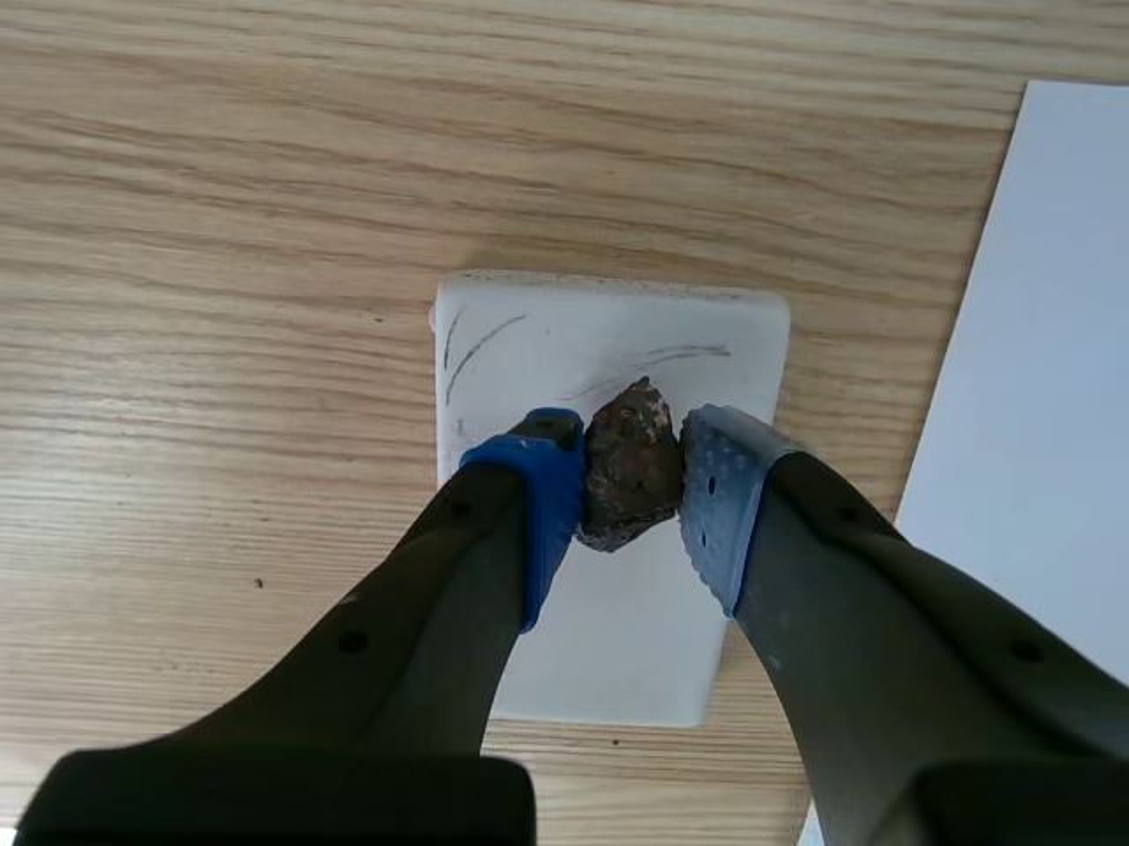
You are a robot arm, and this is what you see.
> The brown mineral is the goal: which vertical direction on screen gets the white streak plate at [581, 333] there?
down
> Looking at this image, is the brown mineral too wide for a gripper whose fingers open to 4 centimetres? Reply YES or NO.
NO.
